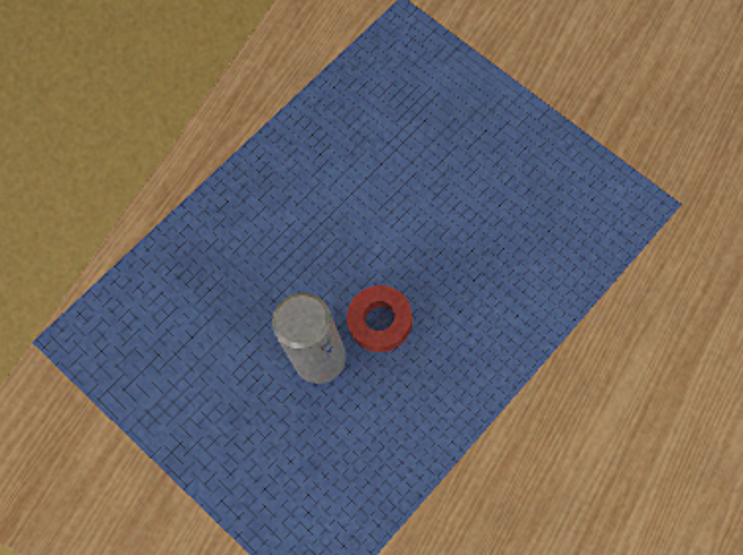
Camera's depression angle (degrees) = 69
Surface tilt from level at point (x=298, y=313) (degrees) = 0
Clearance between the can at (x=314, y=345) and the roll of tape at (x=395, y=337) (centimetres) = 1.3
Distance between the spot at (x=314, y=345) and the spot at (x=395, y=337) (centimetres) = 13.4
